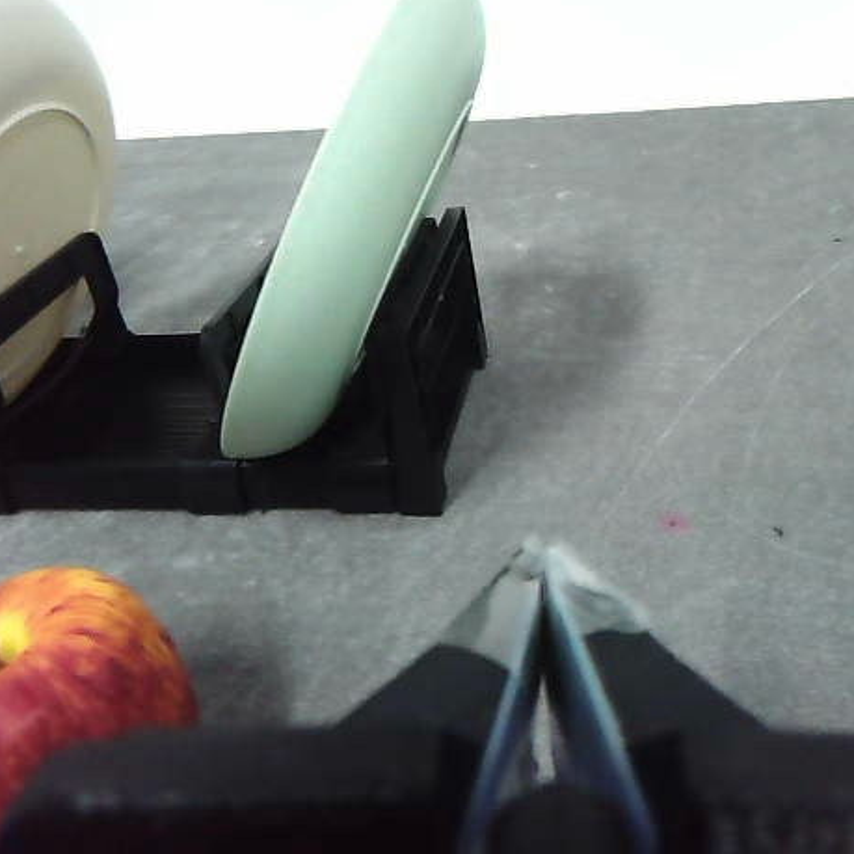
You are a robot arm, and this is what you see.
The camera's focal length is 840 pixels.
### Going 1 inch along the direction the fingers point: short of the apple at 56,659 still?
yes

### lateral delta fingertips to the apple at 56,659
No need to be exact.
left 11 centimeters

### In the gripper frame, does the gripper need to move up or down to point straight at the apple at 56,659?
down

